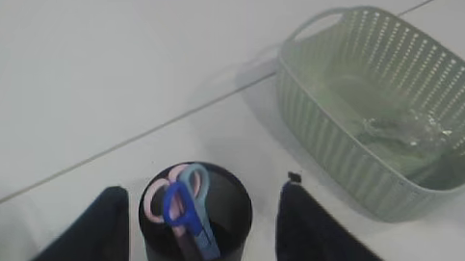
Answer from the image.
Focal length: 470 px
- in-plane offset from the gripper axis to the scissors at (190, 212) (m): 0.01 to the left; 0.13 down
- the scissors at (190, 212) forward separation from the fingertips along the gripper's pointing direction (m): 0.19
